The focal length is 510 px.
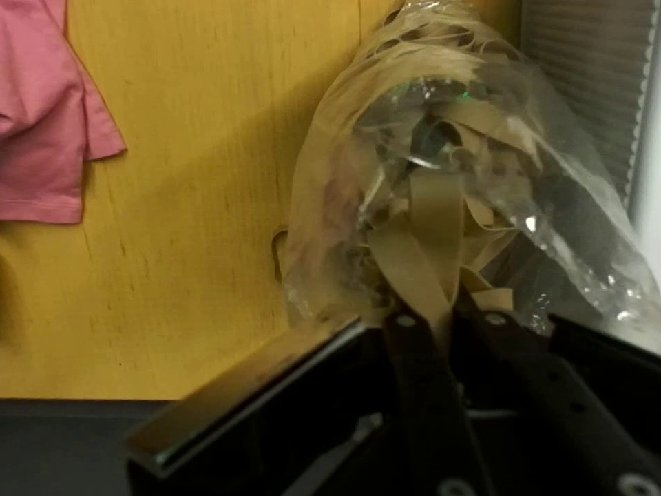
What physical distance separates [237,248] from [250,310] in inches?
2.34

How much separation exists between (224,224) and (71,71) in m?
0.154

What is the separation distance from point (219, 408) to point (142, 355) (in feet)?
1.375

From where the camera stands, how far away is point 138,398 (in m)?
0.499

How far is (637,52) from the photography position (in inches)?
7.66

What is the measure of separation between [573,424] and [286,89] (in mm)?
328

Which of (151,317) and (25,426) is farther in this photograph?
(25,426)

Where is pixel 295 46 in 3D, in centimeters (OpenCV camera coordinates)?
(-2.4, -14.2, 35.6)

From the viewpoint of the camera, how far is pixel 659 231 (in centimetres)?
22.0

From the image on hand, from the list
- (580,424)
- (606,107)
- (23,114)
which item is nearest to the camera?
(580,424)

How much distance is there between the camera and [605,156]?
0.726ft

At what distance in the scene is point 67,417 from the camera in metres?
0.522

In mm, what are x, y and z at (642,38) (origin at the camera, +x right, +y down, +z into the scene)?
(119, -80, 191)

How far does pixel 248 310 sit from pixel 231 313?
0.051 ft

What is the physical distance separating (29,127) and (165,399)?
0.897 feet

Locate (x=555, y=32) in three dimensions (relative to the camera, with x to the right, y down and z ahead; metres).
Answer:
(0.120, -0.114, 0.267)

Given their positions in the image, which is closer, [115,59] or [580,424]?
[580,424]

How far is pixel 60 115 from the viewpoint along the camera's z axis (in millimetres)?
371

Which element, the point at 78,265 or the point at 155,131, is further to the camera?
the point at 78,265

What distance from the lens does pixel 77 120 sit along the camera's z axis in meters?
0.378

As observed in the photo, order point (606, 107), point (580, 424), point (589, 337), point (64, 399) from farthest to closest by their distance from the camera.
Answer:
point (64, 399), point (606, 107), point (589, 337), point (580, 424)

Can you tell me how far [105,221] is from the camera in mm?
423

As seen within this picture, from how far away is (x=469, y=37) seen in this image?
0.263 meters
